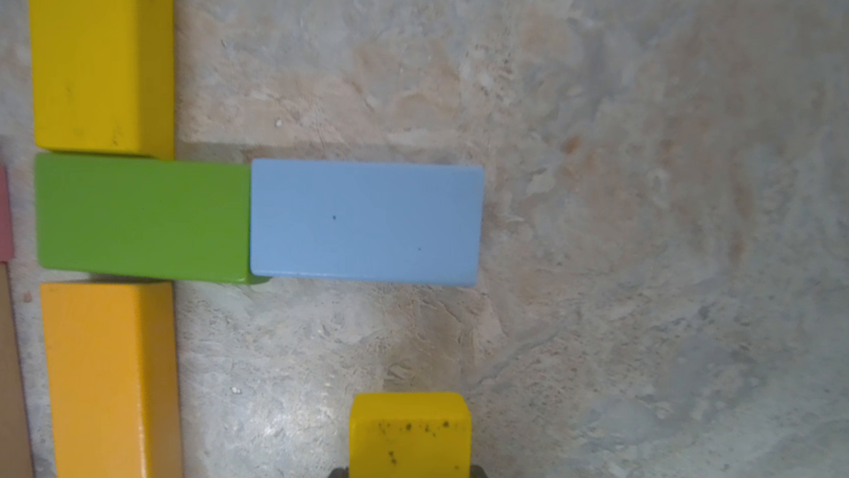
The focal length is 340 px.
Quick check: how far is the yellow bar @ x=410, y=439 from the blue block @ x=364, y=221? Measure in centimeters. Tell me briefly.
Roughly 5.2 cm in a straight line.
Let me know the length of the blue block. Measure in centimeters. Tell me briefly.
Around 6.1 cm long.
